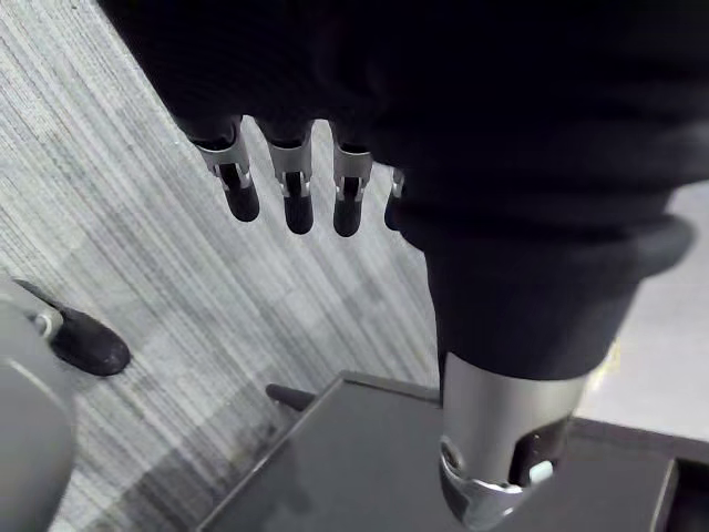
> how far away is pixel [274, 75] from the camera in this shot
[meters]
The depth is 0.063 m.
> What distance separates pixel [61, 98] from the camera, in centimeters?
Roughly 47.7 cm from the viewpoint.
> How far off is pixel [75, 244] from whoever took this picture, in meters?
Close to 0.483 m.
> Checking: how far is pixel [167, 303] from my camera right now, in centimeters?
Maybe 54.2 cm.
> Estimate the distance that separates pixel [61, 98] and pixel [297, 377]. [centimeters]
Roughly 58.1 cm.
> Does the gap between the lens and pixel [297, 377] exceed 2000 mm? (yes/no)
No
